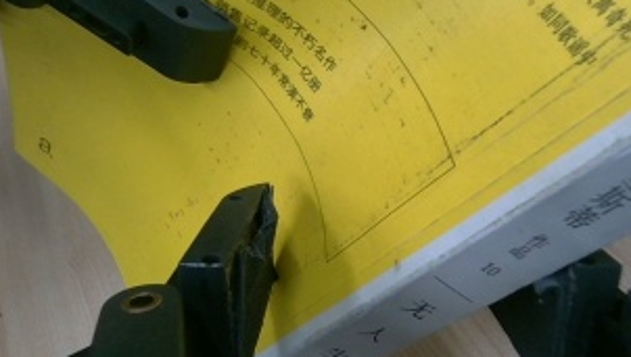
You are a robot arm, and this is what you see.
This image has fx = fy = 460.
(1) Relative to the camera, is the spot at pixel (170,153) farther off than the spot at pixel (5,178)?
(A) No (B) Yes
Solution: A
(2) How far does the spot at pixel (623,335) lie from the point of view of this shot?
(A) 6.3 cm (B) 11.6 cm
Solution: A
(3) which one is more distant the spot at pixel (596,295) or the spot at pixel (368,191)
(A) the spot at pixel (596,295) (B) the spot at pixel (368,191)
Solution: B
(4) Estimate the distance from the camera to the spot at pixel (575,186).
(A) 11.5 cm (B) 19.4 cm (C) 6.8 cm
Solution: C
(5) Please report the distance between the lens and the spot at pixel (596,259).
(A) 13.1 cm (B) 25.3 cm (C) 6.8 cm (D) 3.6 cm
Solution: C
